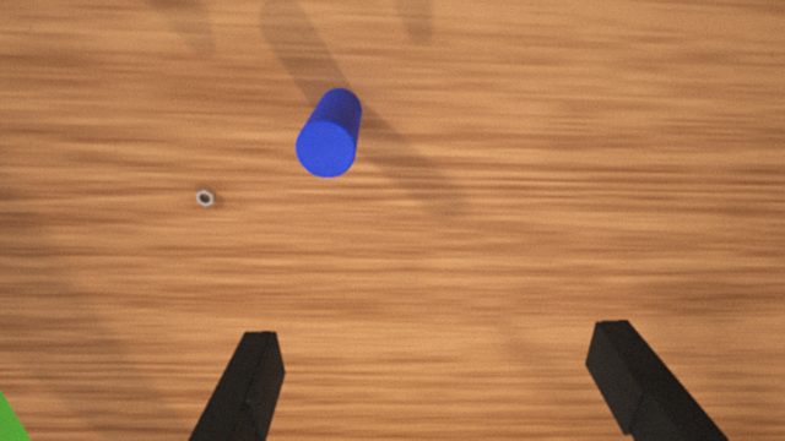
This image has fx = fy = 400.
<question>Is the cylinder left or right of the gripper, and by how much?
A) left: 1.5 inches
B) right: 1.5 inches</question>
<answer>A</answer>
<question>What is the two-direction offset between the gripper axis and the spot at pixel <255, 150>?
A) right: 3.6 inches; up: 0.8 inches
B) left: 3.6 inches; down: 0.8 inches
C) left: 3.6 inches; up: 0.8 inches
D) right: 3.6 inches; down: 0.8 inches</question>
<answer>C</answer>
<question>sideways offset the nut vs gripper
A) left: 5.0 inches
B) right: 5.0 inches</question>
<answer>A</answer>
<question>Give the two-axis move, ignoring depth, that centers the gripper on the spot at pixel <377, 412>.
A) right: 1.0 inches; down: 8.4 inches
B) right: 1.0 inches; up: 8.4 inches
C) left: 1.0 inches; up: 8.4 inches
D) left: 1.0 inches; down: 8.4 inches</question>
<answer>D</answer>
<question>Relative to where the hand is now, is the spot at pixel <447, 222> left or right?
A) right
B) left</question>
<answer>A</answer>
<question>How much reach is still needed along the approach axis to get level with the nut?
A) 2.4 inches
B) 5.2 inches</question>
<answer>B</answer>
